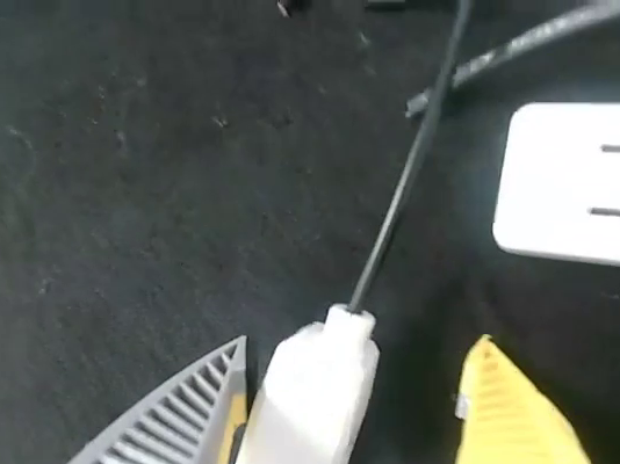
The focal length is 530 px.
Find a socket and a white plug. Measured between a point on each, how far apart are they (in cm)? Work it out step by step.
Socket: at (584, 186), depth ≈ 10.1 cm
White plug: at (304, 429), depth ≈ 10.8 cm
Gap across the image ≈ 7.2 cm
Depth gap = 10.8 - 10.1 = 0.7 cm
Straight-line distance = √(gap across the image² + depth gap²) = √(7.2² + 0.7²) = 7.2 cm
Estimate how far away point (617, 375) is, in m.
0.115
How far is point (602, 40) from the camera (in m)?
0.121
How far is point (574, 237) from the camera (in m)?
0.104
